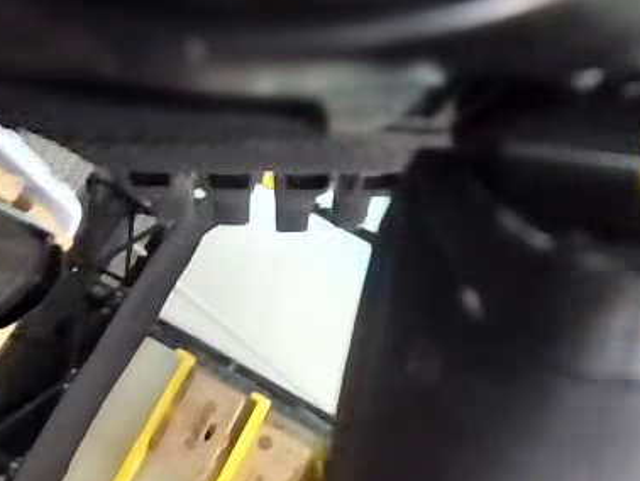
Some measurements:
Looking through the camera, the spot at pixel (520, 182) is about 51 millimeters away.
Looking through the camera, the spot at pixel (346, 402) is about 65 millimeters away.
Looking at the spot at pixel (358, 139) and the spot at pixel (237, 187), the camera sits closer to the spot at pixel (358, 139).
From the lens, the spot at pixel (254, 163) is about 74 millimeters away.
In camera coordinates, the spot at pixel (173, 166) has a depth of 77 millimeters.
